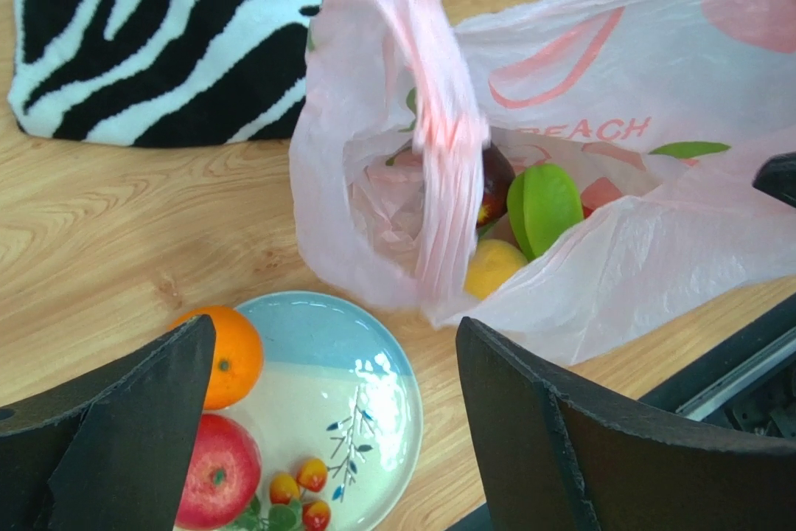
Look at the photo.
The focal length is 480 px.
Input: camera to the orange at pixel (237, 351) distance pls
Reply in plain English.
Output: Estimated at 33.1 centimetres.
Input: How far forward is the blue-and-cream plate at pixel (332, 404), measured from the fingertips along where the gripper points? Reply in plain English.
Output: 9.0 centimetres.
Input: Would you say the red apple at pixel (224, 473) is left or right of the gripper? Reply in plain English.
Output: I'm going with left.
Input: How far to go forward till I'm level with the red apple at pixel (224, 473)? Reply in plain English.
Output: Around 1.6 centimetres to go.
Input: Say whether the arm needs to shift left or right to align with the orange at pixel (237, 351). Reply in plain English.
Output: Left!
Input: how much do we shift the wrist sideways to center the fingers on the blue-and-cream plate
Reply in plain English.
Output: 0.4 centimetres to the left or so.
